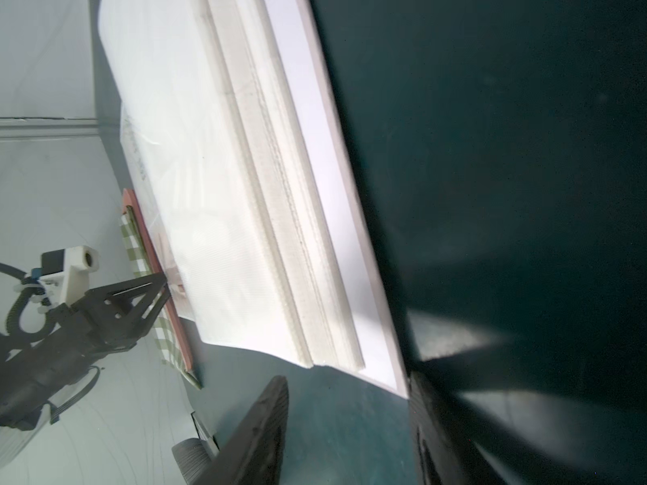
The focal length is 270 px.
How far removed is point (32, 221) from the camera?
623 millimetres

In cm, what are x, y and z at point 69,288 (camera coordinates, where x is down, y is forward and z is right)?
(5.1, 34.4, -30.3)

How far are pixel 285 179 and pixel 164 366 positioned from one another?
0.819m

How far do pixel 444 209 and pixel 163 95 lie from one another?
0.171 meters

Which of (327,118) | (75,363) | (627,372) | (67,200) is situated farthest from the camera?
(67,200)

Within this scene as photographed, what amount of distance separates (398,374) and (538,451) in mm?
42

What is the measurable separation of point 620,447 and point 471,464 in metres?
0.032

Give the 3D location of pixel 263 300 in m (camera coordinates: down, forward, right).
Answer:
(0.029, 0.147, -0.032)

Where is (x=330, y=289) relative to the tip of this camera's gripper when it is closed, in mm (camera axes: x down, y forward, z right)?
(-32, 16, -3)

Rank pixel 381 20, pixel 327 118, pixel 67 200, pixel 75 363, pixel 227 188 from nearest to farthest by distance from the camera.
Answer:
1. pixel 381 20
2. pixel 327 118
3. pixel 227 188
4. pixel 75 363
5. pixel 67 200

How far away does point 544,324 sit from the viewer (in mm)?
61

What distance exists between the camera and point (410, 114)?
2.88 inches

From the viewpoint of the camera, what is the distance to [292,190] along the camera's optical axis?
0.112 meters

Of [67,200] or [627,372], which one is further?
[67,200]

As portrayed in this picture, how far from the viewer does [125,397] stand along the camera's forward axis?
699 mm

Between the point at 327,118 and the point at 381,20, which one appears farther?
the point at 327,118

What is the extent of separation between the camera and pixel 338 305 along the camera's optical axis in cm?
11.1

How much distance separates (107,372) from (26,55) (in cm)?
61.1

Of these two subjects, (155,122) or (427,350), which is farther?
(155,122)

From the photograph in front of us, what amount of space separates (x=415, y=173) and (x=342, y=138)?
0.096 feet

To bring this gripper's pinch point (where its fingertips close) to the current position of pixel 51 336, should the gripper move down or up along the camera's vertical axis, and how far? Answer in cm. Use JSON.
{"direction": "down", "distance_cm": 4.5}

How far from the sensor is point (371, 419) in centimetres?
12.4

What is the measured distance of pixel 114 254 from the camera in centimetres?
69.5

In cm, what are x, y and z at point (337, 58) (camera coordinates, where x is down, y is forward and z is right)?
(-5.5, 8.6, 0.5)

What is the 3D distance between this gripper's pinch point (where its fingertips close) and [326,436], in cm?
8.9

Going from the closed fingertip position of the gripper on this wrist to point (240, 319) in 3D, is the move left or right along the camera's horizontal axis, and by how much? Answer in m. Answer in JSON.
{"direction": "left", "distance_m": 0.057}

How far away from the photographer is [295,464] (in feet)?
0.699
